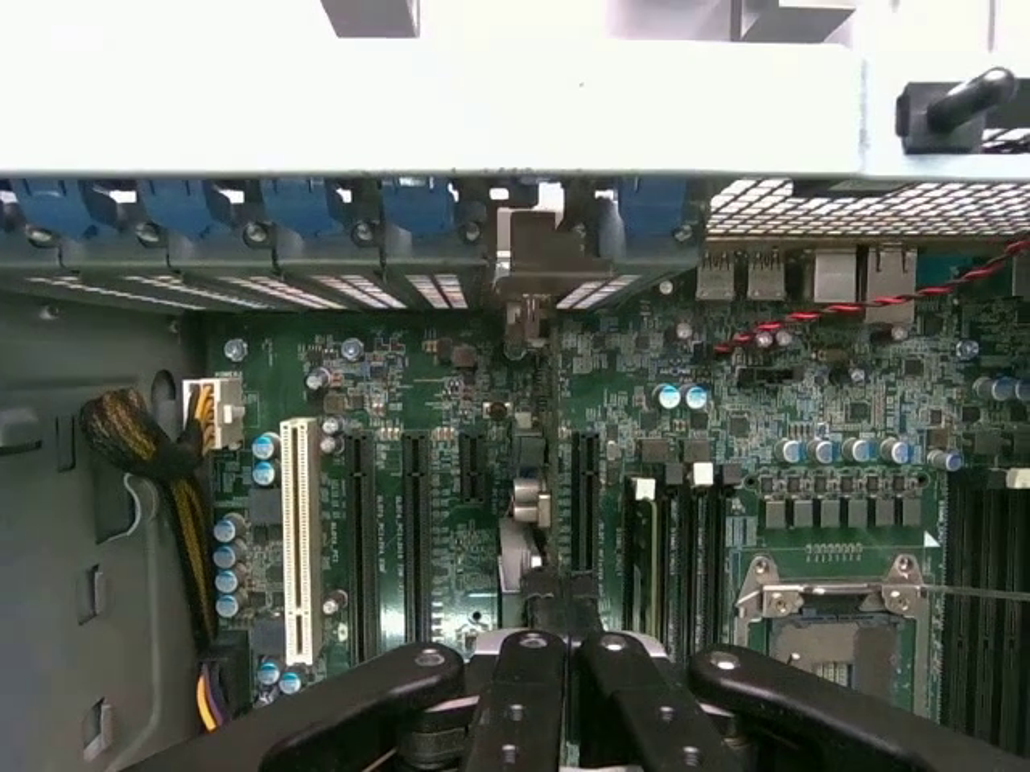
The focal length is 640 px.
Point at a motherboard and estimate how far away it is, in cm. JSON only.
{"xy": [745, 494], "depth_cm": 23.6}
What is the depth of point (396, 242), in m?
0.12
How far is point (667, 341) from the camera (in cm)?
23.3
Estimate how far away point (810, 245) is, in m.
0.20
